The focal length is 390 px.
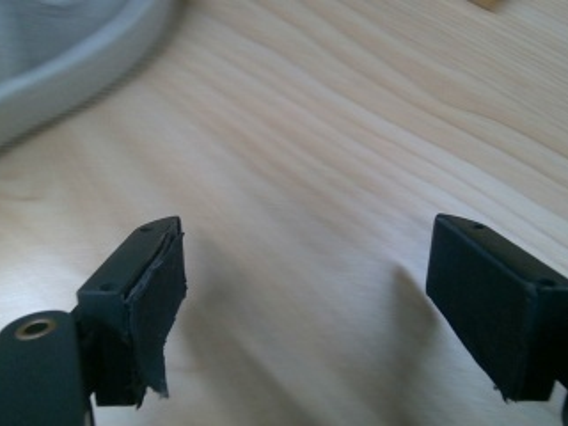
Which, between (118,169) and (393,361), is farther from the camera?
(118,169)

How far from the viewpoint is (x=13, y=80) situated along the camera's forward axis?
11.8cm

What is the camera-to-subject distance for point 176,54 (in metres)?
0.152

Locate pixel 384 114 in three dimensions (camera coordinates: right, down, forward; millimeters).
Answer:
(36, -35, 138)

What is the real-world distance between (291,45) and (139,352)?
13.1 cm

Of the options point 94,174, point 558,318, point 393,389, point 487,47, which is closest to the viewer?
point 558,318

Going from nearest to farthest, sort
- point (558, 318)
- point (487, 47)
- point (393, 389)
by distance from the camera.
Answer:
1. point (558, 318)
2. point (393, 389)
3. point (487, 47)

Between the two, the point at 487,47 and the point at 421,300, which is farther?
the point at 487,47

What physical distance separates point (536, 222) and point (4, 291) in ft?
0.526

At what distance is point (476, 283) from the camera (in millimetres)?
74

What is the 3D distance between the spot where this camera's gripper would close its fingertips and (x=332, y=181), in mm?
23

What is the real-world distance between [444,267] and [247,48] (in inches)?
4.50

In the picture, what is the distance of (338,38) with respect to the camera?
0.156m

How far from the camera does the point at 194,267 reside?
0.370 ft

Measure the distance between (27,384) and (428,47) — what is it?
0.164 meters

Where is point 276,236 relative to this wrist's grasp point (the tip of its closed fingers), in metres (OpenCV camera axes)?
(-0.008, 0.001, 0.004)

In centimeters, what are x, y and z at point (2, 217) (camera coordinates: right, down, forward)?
(-9.0, 0.1, 12.0)

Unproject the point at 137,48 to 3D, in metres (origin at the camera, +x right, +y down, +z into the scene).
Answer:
(-0.053, -0.060, 0.138)

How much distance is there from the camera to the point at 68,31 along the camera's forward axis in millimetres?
125

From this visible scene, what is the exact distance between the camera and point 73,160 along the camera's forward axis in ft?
0.424

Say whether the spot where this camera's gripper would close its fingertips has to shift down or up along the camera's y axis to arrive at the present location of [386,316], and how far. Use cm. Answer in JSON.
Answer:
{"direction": "down", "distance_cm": 2.2}

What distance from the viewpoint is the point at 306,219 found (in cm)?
12.0

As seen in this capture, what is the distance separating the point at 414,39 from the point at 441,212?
77 millimetres

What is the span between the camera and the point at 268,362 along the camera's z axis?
0.101 metres

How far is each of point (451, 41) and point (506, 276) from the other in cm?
12.2

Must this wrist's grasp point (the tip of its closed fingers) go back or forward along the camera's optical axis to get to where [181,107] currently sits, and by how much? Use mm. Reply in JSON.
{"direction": "forward", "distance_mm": 27}

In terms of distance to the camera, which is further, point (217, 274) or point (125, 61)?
point (125, 61)
